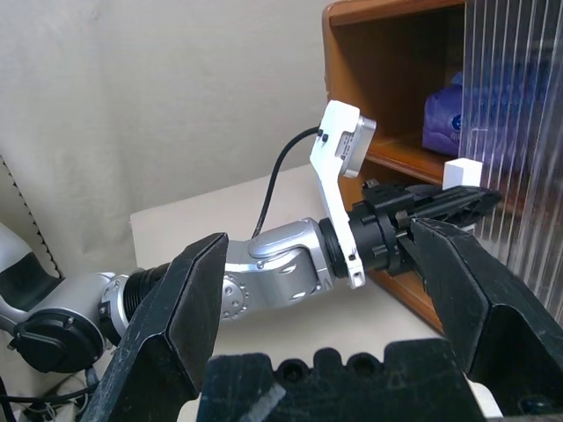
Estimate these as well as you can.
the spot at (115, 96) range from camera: 65.6 centimeters
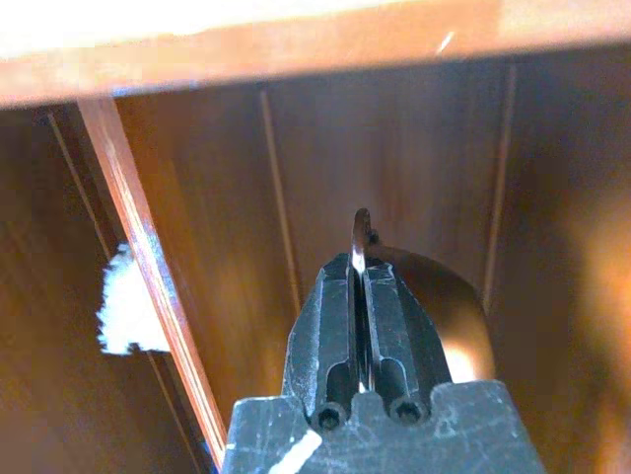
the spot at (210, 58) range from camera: 8.4 centimeters
